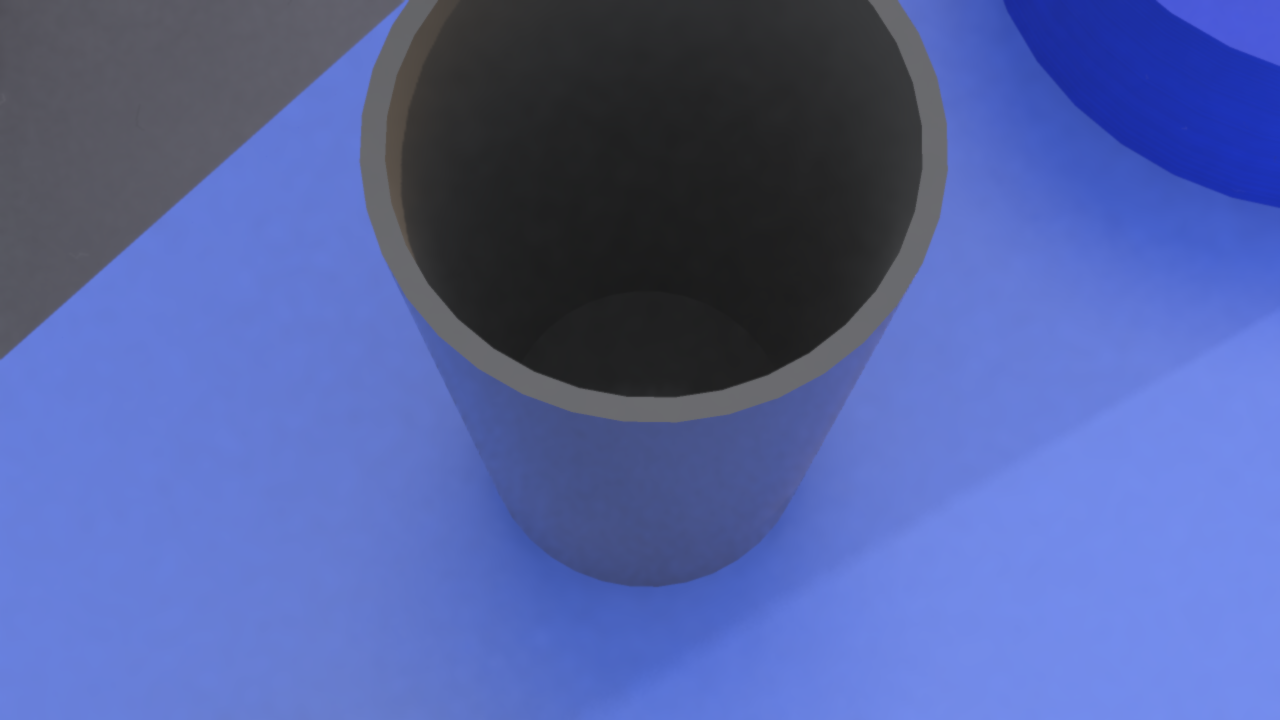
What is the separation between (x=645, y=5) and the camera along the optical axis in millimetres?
405

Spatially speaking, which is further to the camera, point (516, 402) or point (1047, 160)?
point (1047, 160)

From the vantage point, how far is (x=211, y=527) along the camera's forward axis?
0.474 m

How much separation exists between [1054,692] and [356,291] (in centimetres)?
12.3

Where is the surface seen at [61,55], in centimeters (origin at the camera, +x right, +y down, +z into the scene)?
(-15.1, -7.9, 81.9)

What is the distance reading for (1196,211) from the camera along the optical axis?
491mm

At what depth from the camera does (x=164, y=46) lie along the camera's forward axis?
0.820 meters

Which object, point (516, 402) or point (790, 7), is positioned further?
point (790, 7)

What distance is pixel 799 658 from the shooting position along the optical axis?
0.468 m

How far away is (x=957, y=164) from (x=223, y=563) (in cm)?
13.0

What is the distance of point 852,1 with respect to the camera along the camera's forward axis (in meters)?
0.382

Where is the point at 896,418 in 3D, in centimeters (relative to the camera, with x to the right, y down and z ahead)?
(3.9, 0.9, 48.0)

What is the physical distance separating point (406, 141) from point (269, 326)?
0.105 metres

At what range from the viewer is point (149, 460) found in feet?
1.565

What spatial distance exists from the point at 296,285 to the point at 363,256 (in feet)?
0.037

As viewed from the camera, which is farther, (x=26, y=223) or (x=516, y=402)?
(x=26, y=223)

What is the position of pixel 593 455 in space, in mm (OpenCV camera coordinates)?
(-6, 12, 383)

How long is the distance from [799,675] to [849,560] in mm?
19

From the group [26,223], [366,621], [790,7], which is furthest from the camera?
[26,223]

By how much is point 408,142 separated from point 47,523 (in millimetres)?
118

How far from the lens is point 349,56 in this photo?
19.64 inches

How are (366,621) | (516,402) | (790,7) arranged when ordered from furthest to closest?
(366,621), (790,7), (516,402)

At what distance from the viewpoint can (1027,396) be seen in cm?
48.1
